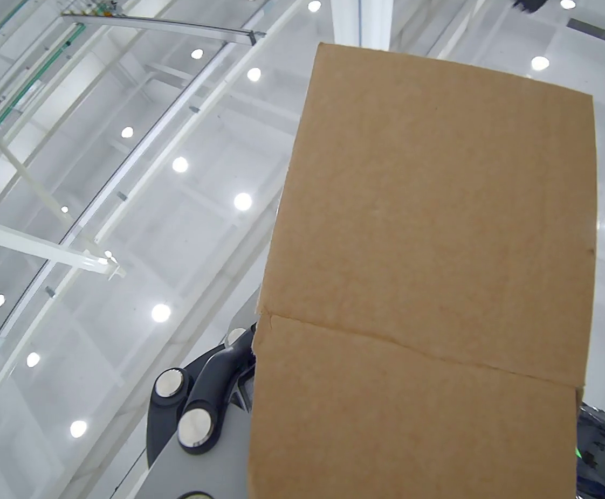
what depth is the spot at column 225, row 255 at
3389 mm

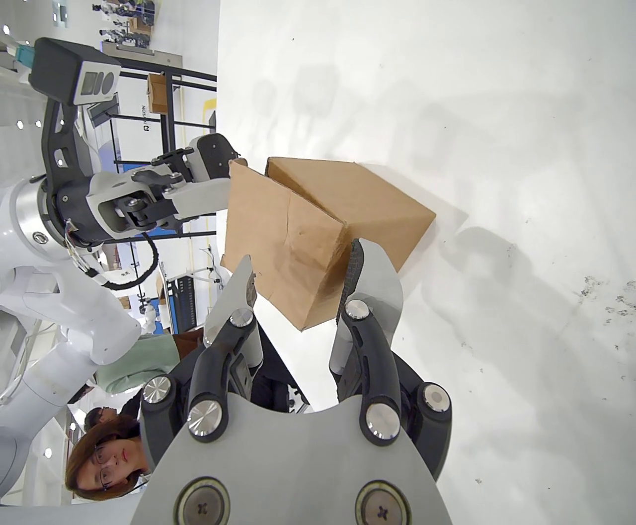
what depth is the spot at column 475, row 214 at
127 mm

